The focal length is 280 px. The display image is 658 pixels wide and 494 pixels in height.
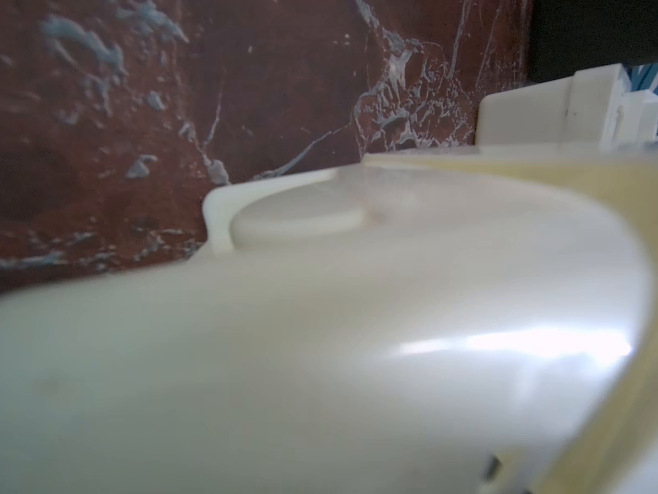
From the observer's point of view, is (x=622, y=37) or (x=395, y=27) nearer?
(x=395, y=27)

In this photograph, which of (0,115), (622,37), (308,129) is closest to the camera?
(0,115)

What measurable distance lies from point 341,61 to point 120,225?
11.2cm

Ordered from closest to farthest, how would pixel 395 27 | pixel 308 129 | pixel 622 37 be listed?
pixel 308 129 → pixel 395 27 → pixel 622 37

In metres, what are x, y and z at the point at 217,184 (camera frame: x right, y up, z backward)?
(-0.041, 0.022, -0.101)

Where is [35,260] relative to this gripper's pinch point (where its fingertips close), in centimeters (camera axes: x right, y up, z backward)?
(-7.7, 4.7, 2.3)

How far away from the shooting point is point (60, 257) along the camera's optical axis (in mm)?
76

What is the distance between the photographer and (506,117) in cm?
20.9

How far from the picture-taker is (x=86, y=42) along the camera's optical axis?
72 mm

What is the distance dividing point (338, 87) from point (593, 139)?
0.17 metres

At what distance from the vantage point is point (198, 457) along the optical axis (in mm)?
60

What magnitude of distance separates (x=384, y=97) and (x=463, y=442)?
147mm

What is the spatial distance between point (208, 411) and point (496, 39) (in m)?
0.30

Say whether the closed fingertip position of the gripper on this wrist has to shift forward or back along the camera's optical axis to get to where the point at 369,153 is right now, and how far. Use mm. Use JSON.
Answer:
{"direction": "forward", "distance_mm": 56}

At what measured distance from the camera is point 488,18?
0.21 m

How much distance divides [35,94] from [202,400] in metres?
0.08

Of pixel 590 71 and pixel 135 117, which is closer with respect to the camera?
pixel 135 117

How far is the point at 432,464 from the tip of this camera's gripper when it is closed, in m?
0.04

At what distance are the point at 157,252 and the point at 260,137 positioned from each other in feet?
0.18

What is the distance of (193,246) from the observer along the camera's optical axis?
0.10 metres

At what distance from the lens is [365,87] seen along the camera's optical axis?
0.14 m

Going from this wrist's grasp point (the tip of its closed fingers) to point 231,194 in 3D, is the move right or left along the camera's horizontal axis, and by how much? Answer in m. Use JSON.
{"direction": "left", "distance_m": 0.034}

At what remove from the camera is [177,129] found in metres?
0.09

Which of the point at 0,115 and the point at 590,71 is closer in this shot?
the point at 0,115

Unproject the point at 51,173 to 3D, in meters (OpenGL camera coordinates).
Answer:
(-0.075, 0.018, -0.072)

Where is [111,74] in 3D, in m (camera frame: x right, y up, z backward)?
(-0.062, 0.046, -0.076)

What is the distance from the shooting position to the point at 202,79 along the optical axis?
3.61 inches
